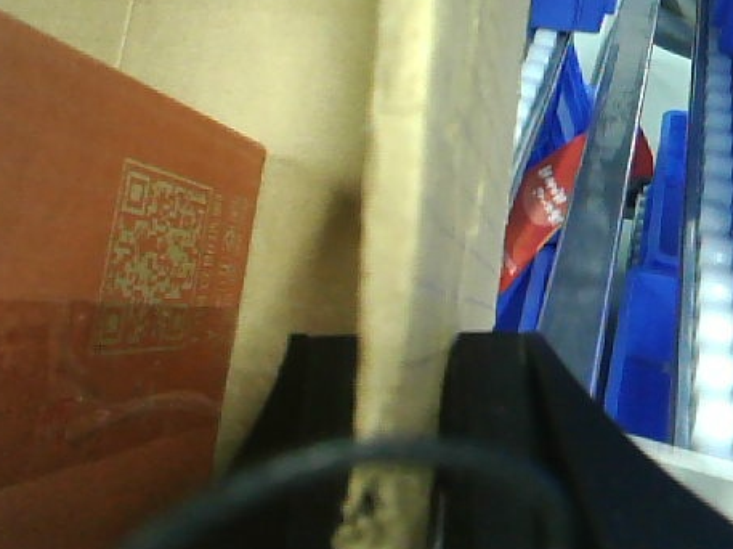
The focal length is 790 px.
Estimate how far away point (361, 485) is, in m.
0.087
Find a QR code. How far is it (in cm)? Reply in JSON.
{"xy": [154, 252], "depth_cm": 17.7}
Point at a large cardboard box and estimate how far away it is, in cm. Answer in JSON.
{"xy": [326, 4], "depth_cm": 28.3}
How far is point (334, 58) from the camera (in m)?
0.280
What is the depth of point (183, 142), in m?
0.190
